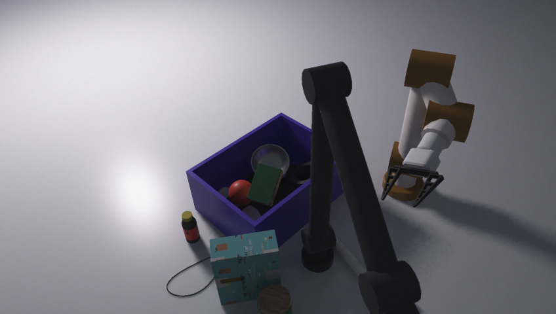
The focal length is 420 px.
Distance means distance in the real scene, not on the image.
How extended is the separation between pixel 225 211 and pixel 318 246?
0.27 m

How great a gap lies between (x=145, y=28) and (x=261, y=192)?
5.267 feet

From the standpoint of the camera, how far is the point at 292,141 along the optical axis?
1454mm

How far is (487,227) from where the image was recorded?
1.25 m

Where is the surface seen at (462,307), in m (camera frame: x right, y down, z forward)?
(0.471, 0.386, 1.070)

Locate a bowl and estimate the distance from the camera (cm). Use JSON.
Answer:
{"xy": [271, 157], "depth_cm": 139.1}

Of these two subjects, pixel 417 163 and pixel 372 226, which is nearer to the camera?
pixel 372 226

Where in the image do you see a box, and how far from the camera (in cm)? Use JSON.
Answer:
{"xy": [244, 265], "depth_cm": 99.3}

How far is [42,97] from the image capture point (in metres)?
1.87

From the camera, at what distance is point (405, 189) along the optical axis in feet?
4.38

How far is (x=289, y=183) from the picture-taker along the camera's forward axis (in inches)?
55.56

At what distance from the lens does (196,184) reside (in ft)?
4.03

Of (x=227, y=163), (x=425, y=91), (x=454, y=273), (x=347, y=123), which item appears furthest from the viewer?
(x=227, y=163)

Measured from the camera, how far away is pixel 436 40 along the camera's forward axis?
84.41 inches

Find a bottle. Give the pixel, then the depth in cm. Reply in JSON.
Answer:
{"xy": [190, 227], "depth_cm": 120.2}

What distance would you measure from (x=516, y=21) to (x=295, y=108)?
1.44 m

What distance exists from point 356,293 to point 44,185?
3.624 feet

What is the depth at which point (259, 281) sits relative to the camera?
41.34 inches

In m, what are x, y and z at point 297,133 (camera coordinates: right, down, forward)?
(0.067, -0.080, 1.406)

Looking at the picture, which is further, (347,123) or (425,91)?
(425,91)
